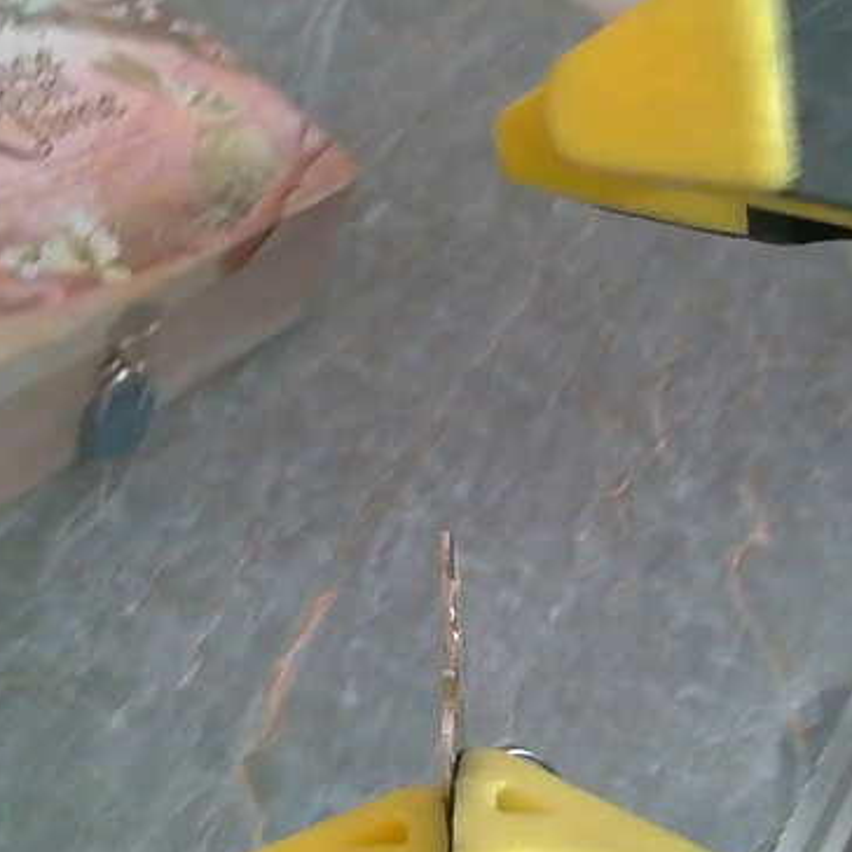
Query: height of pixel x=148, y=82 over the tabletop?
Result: 8.5 centimetres.
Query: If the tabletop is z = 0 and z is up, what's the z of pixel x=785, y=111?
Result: 25.4 centimetres.
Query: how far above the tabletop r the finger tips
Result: 21.5 centimetres.
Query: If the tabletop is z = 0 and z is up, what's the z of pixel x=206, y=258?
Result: 8.4 centimetres.
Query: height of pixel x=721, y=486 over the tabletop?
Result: 0.0 centimetres.
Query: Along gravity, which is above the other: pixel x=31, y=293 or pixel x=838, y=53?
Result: Pixel x=838, y=53.
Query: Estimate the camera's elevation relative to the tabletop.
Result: 30.4 centimetres.
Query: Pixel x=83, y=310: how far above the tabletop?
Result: 8.4 centimetres.
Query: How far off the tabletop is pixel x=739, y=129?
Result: 25.0 centimetres.
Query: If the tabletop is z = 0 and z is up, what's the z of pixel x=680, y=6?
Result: 25.6 centimetres.
